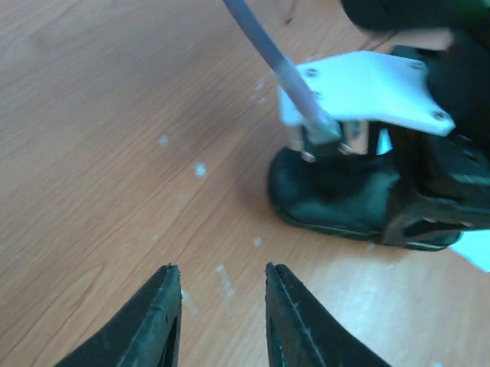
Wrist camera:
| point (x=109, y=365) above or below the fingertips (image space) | below |
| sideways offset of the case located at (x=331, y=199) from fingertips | 0.08m right |
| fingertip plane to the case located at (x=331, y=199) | 0.14m |
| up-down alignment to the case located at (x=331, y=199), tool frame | 0.05m down |
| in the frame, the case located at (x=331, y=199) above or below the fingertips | above |
